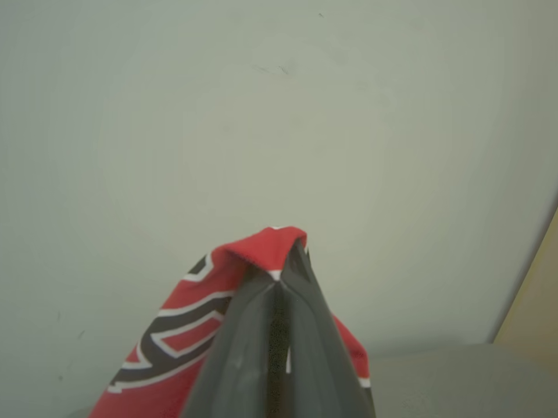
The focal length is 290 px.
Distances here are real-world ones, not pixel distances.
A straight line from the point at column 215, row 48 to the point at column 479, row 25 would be 433 millimeters long.
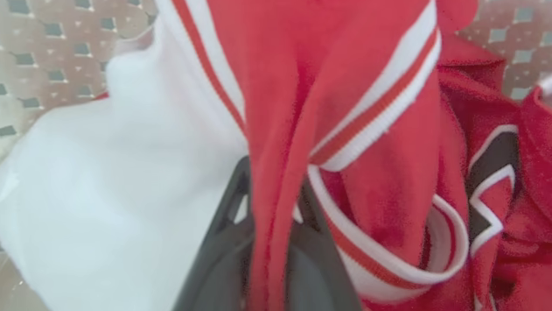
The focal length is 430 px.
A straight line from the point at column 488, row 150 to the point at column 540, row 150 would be 16 millimeters long.
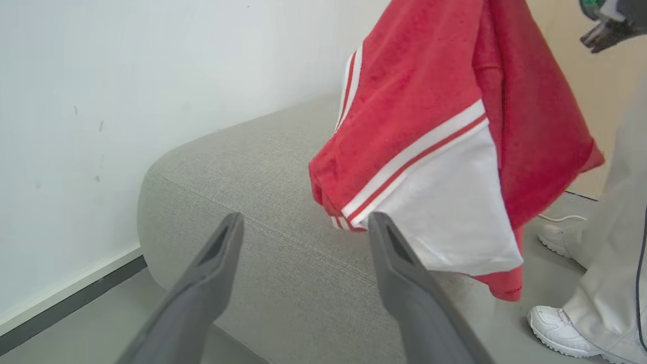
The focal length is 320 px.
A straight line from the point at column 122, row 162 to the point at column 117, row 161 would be 8 millimeters long.
